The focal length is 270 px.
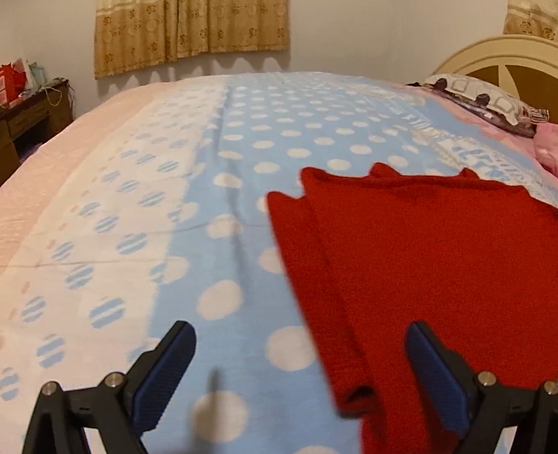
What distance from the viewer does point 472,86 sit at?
81.7cm

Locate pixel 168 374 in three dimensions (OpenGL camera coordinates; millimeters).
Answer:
(-42, -52, -79)

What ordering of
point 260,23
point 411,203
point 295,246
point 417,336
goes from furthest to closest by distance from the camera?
point 260,23 → point 411,203 → point 295,246 → point 417,336

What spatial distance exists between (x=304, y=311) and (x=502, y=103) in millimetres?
1143

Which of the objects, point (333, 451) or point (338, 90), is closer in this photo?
point (333, 451)

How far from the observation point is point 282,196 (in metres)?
0.23

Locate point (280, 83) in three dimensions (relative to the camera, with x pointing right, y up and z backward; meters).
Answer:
(-0.002, 0.480, -0.788)

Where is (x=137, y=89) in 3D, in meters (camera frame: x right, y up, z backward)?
(-0.639, 0.627, -0.949)

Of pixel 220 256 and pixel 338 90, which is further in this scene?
pixel 338 90

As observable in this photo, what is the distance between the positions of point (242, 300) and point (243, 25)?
205.2 centimetres

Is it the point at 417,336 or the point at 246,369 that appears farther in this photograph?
the point at 246,369

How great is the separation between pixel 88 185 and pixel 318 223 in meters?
0.32

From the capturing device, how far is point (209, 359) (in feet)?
0.43

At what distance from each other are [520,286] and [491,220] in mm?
93

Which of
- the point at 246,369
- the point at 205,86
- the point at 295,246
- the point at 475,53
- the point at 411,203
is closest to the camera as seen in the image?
the point at 246,369

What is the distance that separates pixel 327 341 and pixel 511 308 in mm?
151

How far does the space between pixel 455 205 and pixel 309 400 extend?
0.24 m

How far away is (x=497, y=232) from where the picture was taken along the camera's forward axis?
0.20 metres

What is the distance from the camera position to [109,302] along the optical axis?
6.28 inches

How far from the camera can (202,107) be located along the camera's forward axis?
20.93 inches

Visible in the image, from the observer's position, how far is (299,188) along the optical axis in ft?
0.89

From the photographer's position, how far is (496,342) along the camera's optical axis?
11.8cm

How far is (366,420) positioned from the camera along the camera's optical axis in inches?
3.98
